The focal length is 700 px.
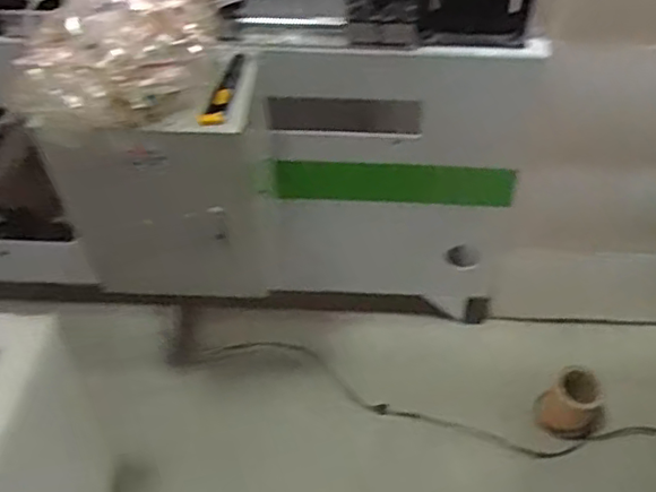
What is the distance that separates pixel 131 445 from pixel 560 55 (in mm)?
1107

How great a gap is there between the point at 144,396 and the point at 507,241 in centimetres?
83.4

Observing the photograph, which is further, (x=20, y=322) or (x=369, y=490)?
(x=369, y=490)

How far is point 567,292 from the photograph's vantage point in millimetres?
1526

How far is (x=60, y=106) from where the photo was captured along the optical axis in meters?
0.90

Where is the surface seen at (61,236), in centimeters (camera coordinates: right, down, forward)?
(-56.7, -1.9, 153.0)

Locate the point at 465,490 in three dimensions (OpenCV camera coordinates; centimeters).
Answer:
(26.8, 47.7, 134.2)

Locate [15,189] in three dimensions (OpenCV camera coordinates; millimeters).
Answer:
(-635, -115, 1467)

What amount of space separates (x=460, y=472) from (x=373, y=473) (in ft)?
0.57

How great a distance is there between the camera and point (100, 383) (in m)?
1.50

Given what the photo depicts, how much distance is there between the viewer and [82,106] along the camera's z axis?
88.7cm

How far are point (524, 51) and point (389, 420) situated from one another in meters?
0.80

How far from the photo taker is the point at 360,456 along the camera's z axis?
4.654ft

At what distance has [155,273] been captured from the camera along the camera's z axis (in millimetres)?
1280

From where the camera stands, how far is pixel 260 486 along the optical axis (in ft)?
4.61

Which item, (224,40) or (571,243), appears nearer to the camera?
(224,40)

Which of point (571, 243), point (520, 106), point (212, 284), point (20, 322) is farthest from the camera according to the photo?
point (571, 243)

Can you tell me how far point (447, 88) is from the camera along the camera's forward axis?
3.762 feet

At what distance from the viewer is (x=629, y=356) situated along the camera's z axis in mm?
1525

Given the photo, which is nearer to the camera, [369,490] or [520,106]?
[520,106]

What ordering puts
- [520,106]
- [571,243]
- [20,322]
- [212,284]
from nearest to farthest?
[20,322], [520,106], [212,284], [571,243]

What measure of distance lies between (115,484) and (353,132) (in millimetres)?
836

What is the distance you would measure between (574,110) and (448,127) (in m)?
0.21
